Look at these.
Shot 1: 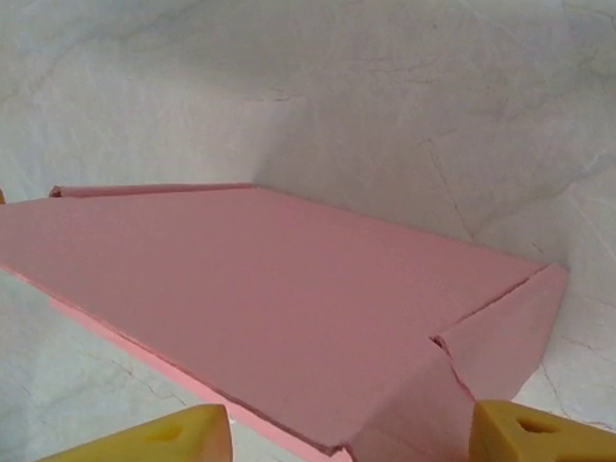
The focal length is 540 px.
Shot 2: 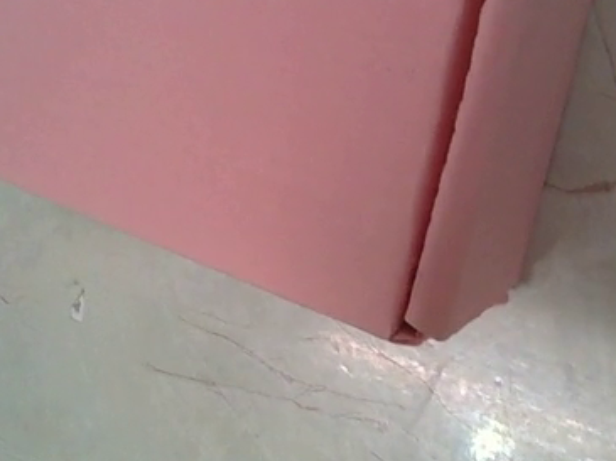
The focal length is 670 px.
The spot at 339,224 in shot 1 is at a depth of 21.0 centimetres.
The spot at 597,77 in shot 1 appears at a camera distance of 17.7 centimetres.
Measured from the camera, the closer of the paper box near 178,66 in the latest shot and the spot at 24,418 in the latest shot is the paper box near 178,66 in the latest shot.
